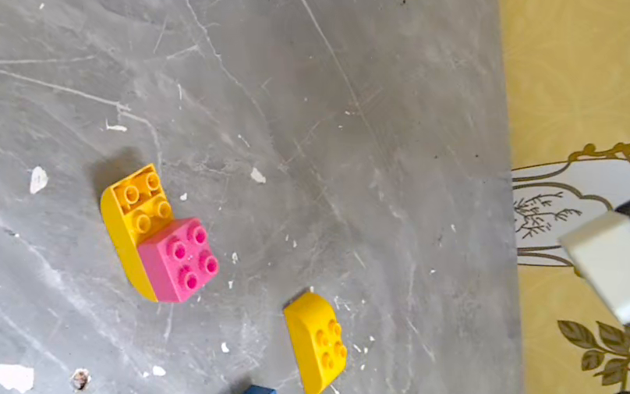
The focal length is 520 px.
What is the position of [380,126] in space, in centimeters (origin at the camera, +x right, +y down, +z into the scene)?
(5.2, -5.9, 52.8)

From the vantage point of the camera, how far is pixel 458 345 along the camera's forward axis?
61.4cm

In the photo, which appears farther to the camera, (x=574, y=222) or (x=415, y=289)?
(x=574, y=222)

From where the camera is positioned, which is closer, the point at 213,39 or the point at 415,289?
the point at 213,39

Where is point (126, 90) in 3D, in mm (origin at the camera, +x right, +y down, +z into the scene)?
(-107, -58, 286)

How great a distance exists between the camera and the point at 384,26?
0.554 m

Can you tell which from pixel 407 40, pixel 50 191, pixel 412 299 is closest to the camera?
pixel 50 191

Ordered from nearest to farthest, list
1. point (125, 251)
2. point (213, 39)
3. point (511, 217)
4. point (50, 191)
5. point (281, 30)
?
point (50, 191) → point (125, 251) → point (213, 39) → point (281, 30) → point (511, 217)

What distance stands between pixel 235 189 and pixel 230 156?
0.82 inches

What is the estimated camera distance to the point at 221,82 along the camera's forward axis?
1.161 feet

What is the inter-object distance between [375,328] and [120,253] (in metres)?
0.272

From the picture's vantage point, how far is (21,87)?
23.1 cm

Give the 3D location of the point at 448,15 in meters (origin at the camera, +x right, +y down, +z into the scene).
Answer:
(0.137, -0.192, 0.684)

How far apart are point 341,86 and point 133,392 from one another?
12.01 inches

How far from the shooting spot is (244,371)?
34.2 cm

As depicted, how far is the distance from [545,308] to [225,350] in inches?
23.58

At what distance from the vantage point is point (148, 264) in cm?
25.5

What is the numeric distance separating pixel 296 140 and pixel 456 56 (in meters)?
0.339

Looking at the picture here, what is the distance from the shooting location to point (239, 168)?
35.9 cm

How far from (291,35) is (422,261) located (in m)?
0.252

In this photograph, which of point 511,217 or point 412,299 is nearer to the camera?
point 412,299

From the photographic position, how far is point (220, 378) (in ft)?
1.059

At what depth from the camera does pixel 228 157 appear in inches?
13.89
